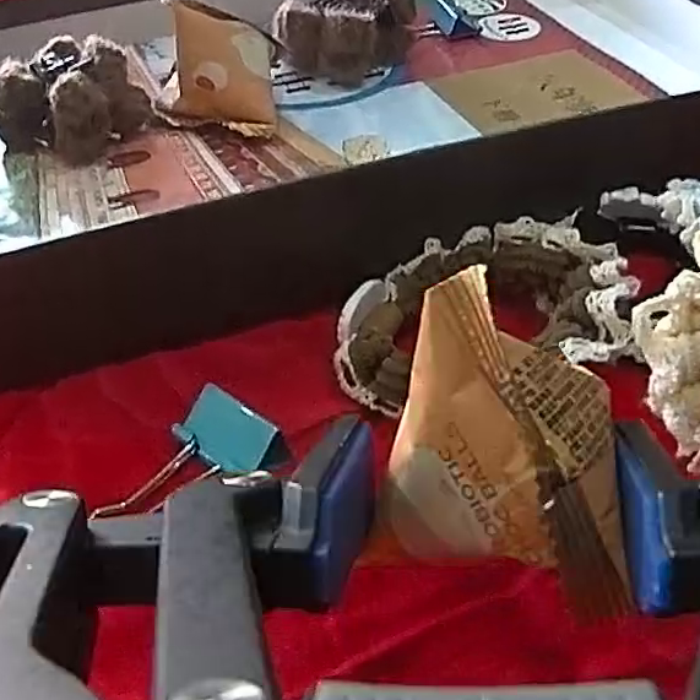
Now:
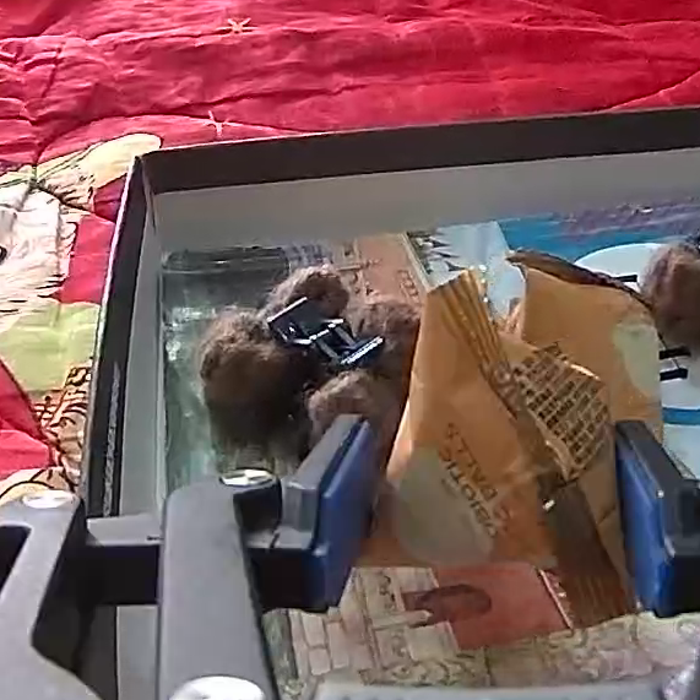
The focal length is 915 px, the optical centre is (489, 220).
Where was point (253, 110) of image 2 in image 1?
hidden
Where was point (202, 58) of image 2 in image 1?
out of view
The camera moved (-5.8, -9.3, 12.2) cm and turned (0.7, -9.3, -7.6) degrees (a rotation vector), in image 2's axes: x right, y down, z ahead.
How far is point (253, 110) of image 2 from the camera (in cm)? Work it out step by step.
Match in image 1: hidden, so can't triangulate
Estimated depth ≈ 36.5 cm
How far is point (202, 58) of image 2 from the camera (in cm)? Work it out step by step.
Match in image 1: out of view, so can't triangulate
Estimated depth ≈ 39.4 cm
